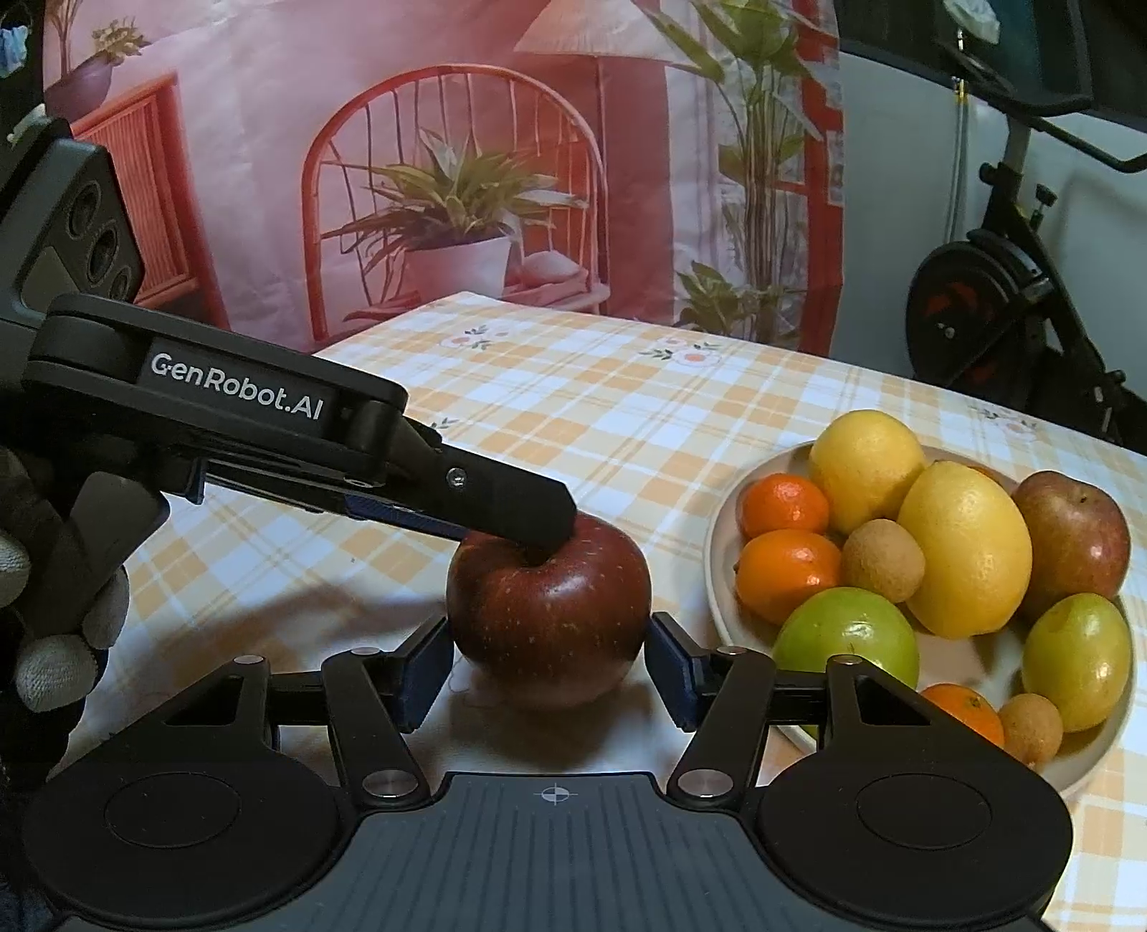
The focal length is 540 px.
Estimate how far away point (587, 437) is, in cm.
30.8
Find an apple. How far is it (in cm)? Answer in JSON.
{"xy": [555, 629], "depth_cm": 11.7}
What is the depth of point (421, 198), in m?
0.580
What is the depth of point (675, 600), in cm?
20.2
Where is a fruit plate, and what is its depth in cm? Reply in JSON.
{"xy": [986, 662], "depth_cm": 14.4}
